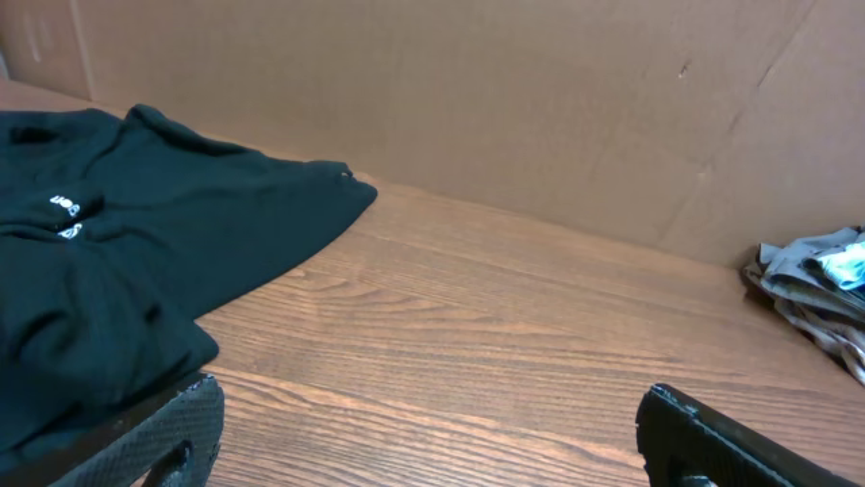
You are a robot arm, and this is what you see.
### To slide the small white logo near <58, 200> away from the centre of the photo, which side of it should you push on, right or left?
right

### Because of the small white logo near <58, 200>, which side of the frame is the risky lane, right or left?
left

